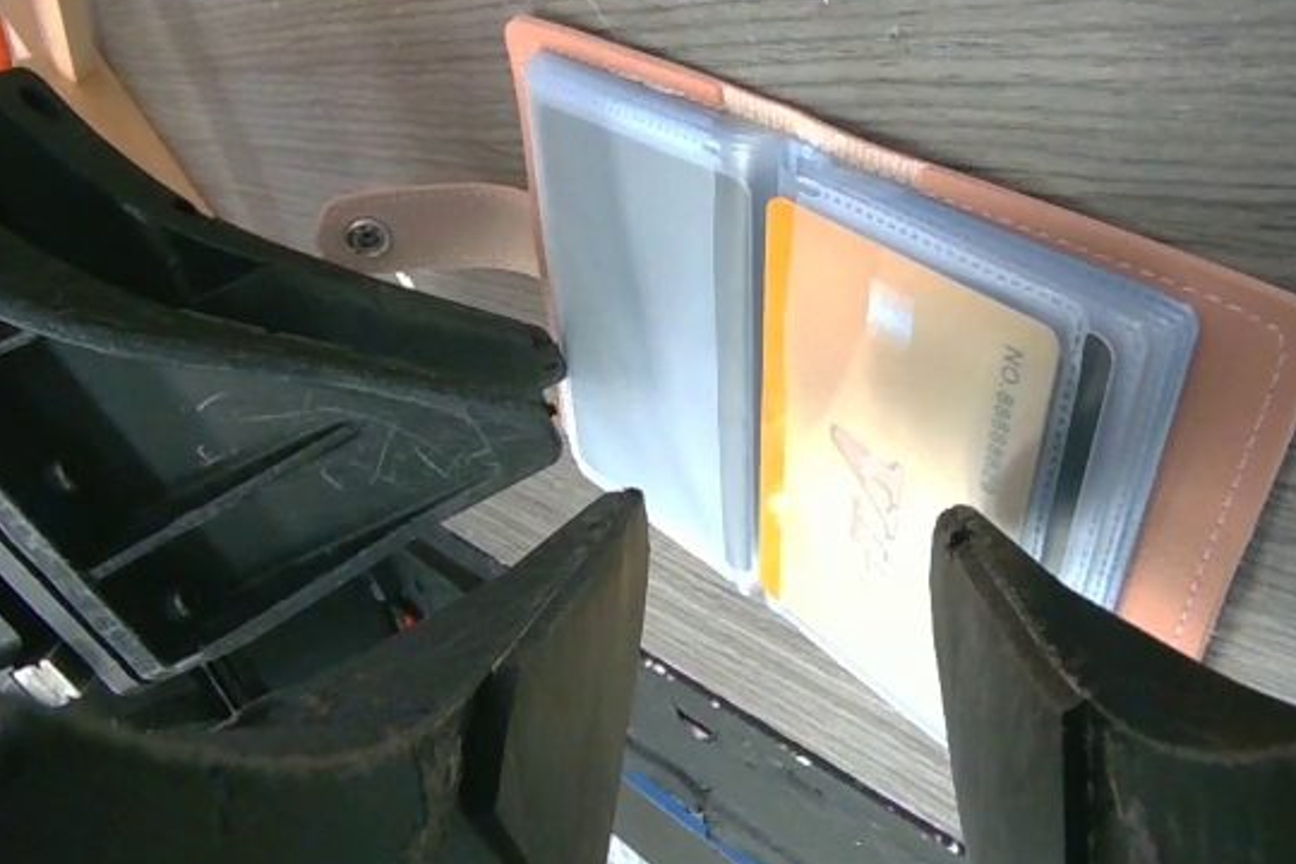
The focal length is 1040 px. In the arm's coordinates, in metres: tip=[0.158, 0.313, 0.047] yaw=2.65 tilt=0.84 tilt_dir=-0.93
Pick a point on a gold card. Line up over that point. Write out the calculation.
Gold card: pixel (906, 363)
Where the gripper would land: (897, 458)
Gap right in the image ~ 0.001 m
Gap up in the image ~ 0.017 m
Image right, in the arm's axes = (cos(yaw), sin(yaw)) = (cos(2.65), sin(2.65)) = (-0.882, 0.472)
Image up, in the arm's axes = (-sin(yaw), cos(yaw)) = (-0.472, -0.882)
Move = gap right * image right + gap up * image up = 0.001 * (-0.882, 0.472) + 0.017 * (-0.472, -0.882) = (-0.009, -0.015) m
Target = tip + move = (0.158, 0.313) + (-0.009, -0.015) = (0.149, 0.298) m
Length of the move = sqrt((-0.009)**2 + (-0.015)**2) = 0.017 m
Lined up already (within 0.02 m)? 0.017 < 0.02, so yes
